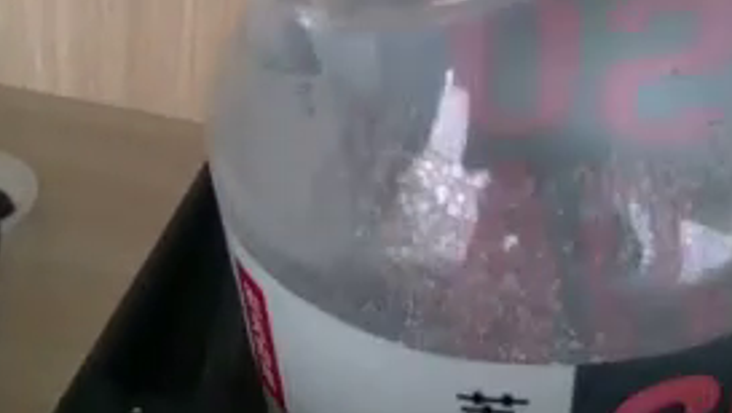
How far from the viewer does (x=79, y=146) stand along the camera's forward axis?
0.484 metres

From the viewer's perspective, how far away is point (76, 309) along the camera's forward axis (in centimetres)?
42.8

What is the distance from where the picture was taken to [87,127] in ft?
1.616

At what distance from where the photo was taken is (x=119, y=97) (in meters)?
0.499

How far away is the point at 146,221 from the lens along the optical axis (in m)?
0.465

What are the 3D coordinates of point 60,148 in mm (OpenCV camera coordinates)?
(-163, -32, 480)

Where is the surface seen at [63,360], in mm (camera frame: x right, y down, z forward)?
(-137, 70, 411)

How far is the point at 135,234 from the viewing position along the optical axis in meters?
0.459

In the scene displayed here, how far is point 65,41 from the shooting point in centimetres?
46.6

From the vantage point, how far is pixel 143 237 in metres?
0.460

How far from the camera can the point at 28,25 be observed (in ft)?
1.504
